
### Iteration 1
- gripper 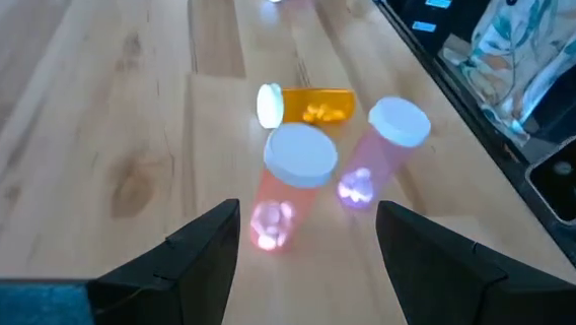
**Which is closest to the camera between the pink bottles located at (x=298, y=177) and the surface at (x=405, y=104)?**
the pink bottles located at (x=298, y=177)


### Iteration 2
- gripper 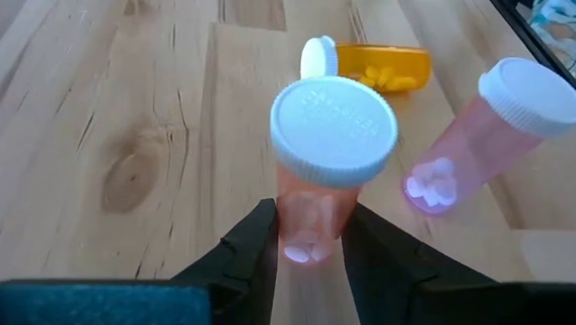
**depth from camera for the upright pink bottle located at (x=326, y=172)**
6.4 cm

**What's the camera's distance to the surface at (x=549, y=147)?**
18.1 cm

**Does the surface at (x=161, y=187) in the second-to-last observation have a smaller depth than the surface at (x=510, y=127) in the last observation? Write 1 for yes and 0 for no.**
0


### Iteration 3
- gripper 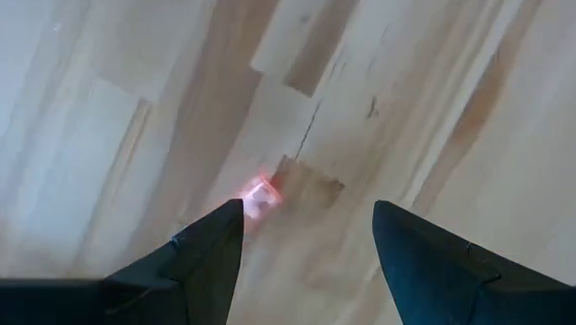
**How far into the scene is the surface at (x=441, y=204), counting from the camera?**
22.5 cm

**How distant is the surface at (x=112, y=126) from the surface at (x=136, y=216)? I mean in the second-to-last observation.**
4.2 cm

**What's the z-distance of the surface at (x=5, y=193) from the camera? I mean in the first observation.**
14.6 cm

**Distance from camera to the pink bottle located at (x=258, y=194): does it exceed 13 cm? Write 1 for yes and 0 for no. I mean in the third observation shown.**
1

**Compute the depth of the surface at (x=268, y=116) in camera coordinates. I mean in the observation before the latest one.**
15.1 cm

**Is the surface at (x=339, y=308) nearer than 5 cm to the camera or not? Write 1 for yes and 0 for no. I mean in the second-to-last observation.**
0

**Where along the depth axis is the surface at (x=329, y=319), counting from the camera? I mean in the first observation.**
14.7 cm

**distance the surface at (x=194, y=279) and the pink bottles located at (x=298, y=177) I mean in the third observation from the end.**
5.4 cm

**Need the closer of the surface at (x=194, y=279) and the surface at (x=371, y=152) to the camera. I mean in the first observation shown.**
the surface at (x=194, y=279)

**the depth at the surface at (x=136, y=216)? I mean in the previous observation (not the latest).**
11.3 cm

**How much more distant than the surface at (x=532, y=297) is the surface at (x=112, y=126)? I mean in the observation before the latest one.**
9.5 cm

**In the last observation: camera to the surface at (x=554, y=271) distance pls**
22.7 cm

